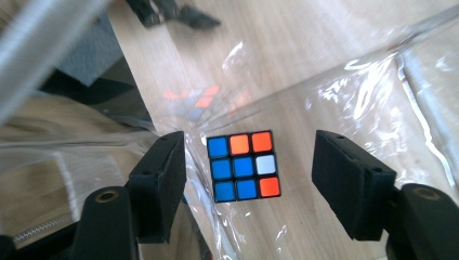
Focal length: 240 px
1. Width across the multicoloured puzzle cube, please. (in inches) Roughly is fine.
2 in.
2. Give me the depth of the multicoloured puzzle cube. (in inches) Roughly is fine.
8 in.
